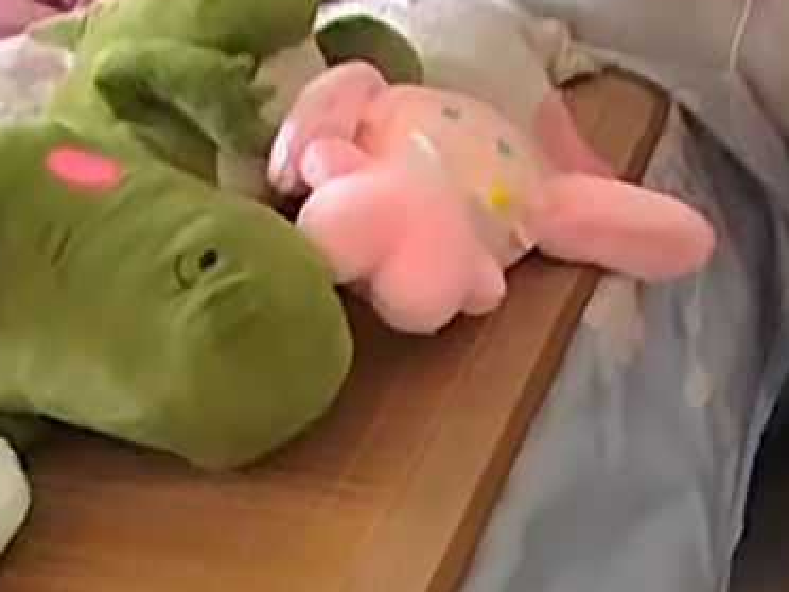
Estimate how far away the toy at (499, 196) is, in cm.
94.6
